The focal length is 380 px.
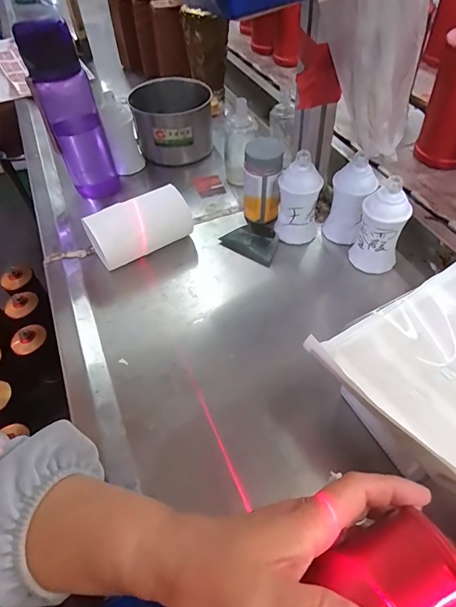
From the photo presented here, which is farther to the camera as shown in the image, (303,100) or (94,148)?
(94,148)

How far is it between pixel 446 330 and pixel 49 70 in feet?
1.793

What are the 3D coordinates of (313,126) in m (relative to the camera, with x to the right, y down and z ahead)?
(0.114, -0.234, 0.506)

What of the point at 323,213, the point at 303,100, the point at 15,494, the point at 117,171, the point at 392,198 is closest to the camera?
the point at 15,494

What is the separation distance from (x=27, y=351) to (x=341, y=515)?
92.6 cm

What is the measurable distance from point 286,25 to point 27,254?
1.145 meters

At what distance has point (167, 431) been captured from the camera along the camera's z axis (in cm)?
37.3

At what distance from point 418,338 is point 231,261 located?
0.846ft

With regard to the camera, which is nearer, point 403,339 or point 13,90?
point 403,339

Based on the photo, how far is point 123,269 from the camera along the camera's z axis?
522mm

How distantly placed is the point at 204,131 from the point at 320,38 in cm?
26.5

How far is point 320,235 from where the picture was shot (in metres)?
0.545

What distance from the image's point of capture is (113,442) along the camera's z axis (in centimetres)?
37.0

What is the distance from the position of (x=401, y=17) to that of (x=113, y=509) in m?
0.432

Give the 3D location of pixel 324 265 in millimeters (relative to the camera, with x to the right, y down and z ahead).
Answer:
(132, -51, 519)

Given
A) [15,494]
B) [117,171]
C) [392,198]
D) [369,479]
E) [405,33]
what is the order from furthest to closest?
1. [117,171]
2. [392,198]
3. [405,33]
4. [15,494]
5. [369,479]

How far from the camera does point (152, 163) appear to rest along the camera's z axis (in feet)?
2.217

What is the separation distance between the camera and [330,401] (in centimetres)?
38.3

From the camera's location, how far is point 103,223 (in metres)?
0.494

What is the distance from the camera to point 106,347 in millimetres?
438

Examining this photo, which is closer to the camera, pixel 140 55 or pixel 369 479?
pixel 369 479

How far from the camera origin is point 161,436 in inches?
14.59

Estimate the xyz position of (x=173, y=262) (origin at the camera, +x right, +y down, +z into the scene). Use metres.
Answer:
(-0.074, -0.056, 0.528)
